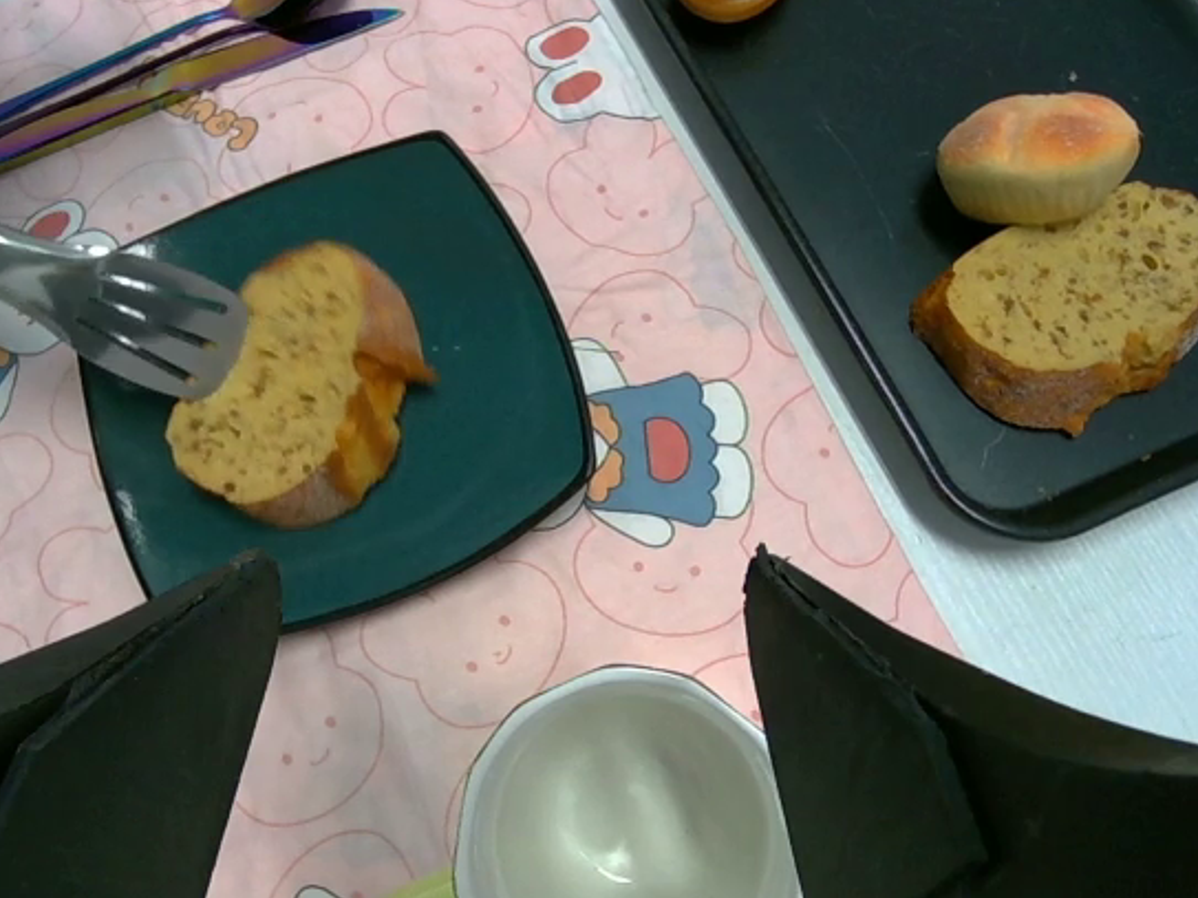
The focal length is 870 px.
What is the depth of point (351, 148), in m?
0.386
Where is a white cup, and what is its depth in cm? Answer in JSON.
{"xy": [623, 861], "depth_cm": 27.9}
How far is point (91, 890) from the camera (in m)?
0.088
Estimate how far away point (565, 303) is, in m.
0.359
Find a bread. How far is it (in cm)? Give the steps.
Position in the image: (1055, 321)
Edges: (1038, 227), (1141, 389)
Apparent size = sqrt((1141 - 1038)^2 + (389 - 227)^2) = 192 px
Real size: about 7.2 cm
Distance from the camera = focal length * real size / apparent size = 870 * 7.2 / 192 = 32.6 cm
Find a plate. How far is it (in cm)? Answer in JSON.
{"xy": [495, 449], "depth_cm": 32.7}
